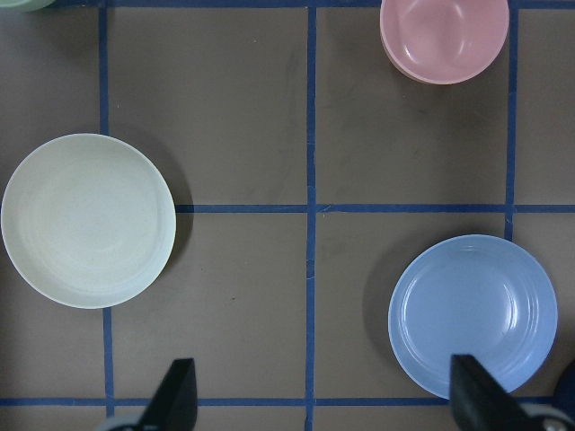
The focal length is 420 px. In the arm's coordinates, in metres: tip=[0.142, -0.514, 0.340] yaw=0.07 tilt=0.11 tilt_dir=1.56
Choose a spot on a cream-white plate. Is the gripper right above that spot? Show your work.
Cream-white plate: pixel (88, 220)
Where the gripper would land: (298, 263)
Offset right in the picture ~ -0.248 m
Offset up in the picture ~ 0.057 m
Picture right, in the arm's axes = (cos(yaw), sin(yaw)) = (cos(0.07), sin(0.07)) = (0.998, 0.070)
Picture up, in the arm's axes = (-sin(yaw), cos(yaw)) = (-0.070, 0.998)
Move = offset right * picture right + offset up * picture up = -0.248 * (0.998, 0.070) + 0.057 * (-0.070, 0.998) = (-0.251, 0.040) m
Target = tip + move = (0.142, -0.514) + (-0.251, 0.040) = (-0.109, -0.474) m
Distance to move = sqrt((-0.251)**2 + 0.040**2) = 0.254 m
Lined up (within 0.02 m)? 0.254 >= 0.02, so no
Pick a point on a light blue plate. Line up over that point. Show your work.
Light blue plate: pixel (473, 316)
Where the gripper would land: (298, 263)
Offset right in the picture ~ 0.213 m
Offset up in the picture ~ -0.069 m
Picture right, in the arm's axes = (cos(yaw), sin(yaw)) = (cos(0.07), sin(0.07)) = (0.998, 0.070)
Picture up, in the arm's axes = (-sin(yaw), cos(yaw)) = (-0.070, 0.998)
Move = offset right * picture right + offset up * picture up = 0.213 * (0.998, 0.070) + (-0.069) * (-0.070, 0.998) = (0.217, -0.054) m
Target = tip + move = (0.142, -0.514) + (0.217, -0.054) = (0.359, -0.568) m
Distance to move = sqrt(0.217**2 + (-0.054)**2) = 0.224 m
Lined up before the move (within 0.02 m)? 0.224 >= 0.02, so no
